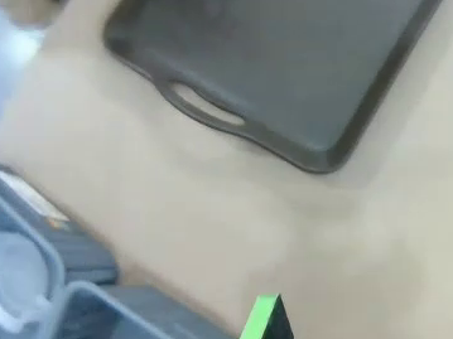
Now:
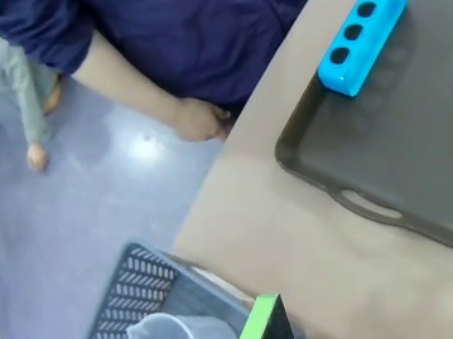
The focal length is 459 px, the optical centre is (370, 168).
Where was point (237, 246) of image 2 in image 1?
[50, 147]
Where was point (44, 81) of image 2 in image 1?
out of view
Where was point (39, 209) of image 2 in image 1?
out of view
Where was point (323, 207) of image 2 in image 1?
[151, 104]
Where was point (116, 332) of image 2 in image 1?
out of view
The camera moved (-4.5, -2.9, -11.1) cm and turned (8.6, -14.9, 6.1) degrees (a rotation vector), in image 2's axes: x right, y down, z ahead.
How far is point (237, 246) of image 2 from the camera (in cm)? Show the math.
In image 1: (50, 147)
Lens distortion: too large to triangulate
Depth ≈ 58.2 cm
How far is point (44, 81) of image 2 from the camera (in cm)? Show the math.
In image 1: out of view, so can't triangulate
Depth ≈ 181.2 cm
